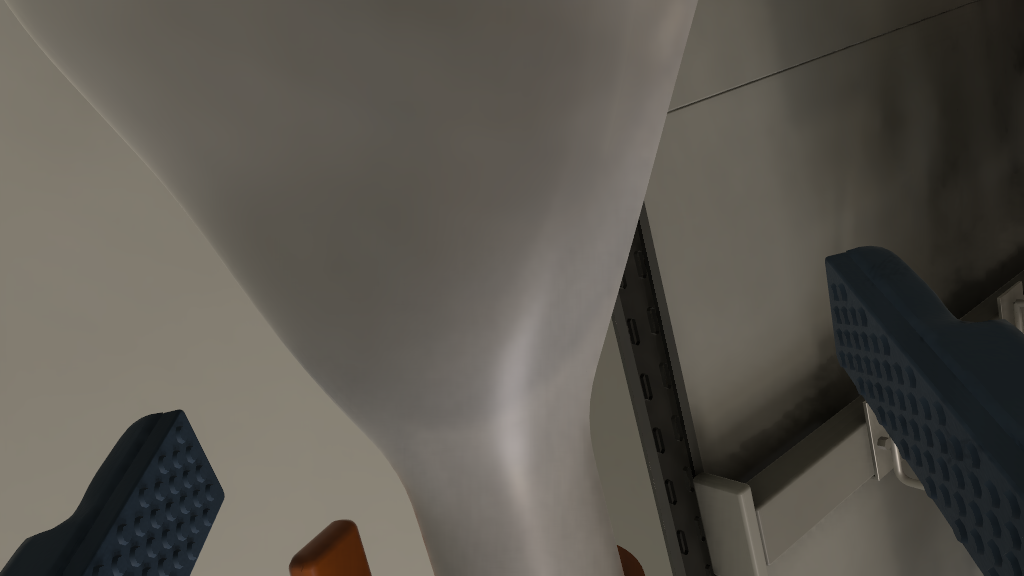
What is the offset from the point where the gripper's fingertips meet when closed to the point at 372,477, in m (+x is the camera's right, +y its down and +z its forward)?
(-0.060, 0.067, 0.237)

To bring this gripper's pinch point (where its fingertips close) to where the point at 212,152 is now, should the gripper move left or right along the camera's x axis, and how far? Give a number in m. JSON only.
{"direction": "left", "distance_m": 0.034}

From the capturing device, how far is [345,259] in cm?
10.2

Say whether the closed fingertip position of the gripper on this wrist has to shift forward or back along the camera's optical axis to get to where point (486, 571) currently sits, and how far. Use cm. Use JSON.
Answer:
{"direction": "back", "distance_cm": 3.5}

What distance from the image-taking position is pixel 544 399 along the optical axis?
0.110m

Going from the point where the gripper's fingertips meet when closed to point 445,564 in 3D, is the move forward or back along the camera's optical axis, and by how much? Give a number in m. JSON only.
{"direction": "back", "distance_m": 0.032}

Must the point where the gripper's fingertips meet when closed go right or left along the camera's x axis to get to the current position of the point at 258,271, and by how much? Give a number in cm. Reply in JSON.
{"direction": "left", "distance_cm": 3.0}

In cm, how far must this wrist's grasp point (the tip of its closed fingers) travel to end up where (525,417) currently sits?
4.4

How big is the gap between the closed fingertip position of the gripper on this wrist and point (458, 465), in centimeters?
4.2

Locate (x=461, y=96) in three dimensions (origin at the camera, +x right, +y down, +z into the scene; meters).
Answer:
(-0.005, -0.019, 0.089)

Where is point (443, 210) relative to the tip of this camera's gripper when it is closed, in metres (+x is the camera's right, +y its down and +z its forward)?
(-0.006, -0.025, -0.059)

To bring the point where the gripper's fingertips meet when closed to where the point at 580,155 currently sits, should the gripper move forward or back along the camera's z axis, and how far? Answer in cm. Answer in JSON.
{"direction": "back", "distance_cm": 6.1}

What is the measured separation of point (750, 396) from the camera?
0.420 metres

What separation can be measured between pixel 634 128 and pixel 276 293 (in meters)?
0.048

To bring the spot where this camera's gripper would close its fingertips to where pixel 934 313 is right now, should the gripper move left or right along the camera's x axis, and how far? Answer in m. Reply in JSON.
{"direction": "right", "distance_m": 0.058}

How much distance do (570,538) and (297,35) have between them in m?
0.072

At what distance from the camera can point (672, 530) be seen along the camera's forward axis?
0.386 metres

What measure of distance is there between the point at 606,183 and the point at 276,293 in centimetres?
4.3

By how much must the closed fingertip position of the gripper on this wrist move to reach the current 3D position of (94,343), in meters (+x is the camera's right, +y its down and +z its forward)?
(-0.148, 0.004, 0.166)

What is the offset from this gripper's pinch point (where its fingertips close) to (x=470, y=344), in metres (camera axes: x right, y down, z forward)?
(-0.004, -0.010, -0.053)
